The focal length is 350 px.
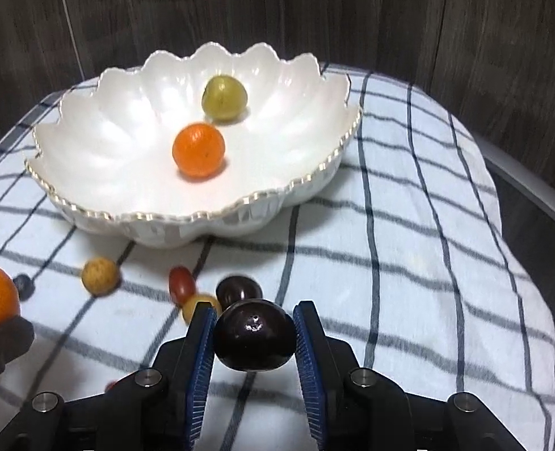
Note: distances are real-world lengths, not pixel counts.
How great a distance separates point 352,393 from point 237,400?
0.389ft

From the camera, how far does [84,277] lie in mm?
206

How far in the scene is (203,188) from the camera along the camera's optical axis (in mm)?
283

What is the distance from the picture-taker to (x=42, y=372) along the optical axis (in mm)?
170

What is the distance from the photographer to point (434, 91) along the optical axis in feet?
1.55

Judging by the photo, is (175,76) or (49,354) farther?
(175,76)

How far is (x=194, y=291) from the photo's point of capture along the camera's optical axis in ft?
0.68

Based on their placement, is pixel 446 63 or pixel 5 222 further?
pixel 446 63

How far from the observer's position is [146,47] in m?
0.56

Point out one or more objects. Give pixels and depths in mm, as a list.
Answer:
- dark plum (253,335): 108 mm

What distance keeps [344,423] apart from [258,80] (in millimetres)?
359

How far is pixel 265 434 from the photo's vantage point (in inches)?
6.22

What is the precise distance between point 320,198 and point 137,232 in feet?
0.49

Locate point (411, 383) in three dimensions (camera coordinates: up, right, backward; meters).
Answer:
(-0.089, 0.077, -0.173)

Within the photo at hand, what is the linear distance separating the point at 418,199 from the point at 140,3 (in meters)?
0.56

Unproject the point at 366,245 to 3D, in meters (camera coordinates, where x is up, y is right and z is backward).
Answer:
(-0.014, 0.064, -0.246)

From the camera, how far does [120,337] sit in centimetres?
19.5

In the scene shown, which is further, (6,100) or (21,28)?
(6,100)
